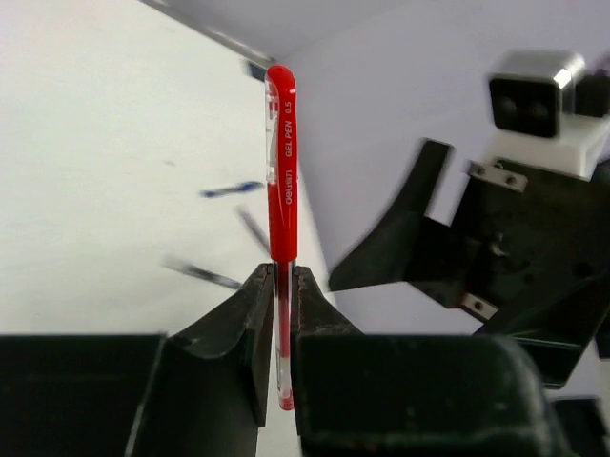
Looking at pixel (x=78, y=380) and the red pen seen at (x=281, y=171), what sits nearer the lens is pixel (x=78, y=380).
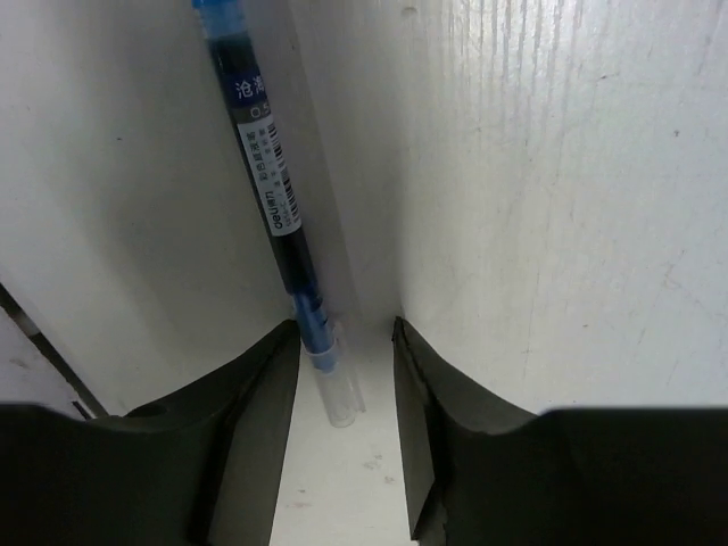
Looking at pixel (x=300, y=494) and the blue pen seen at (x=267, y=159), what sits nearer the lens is the blue pen seen at (x=267, y=159).
